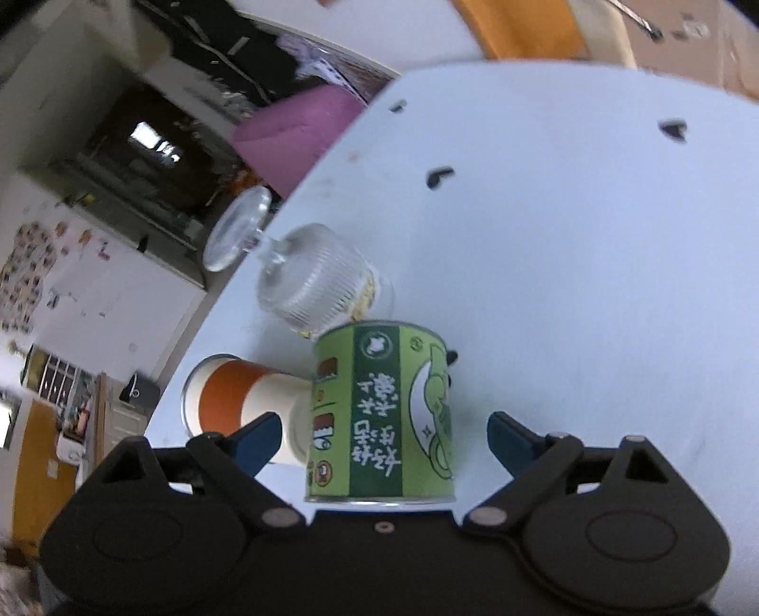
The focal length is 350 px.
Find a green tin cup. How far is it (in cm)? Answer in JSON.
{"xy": [379, 417], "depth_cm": 13.8}
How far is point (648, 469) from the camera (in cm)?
6.4
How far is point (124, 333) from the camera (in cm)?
219.7
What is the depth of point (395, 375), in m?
0.147
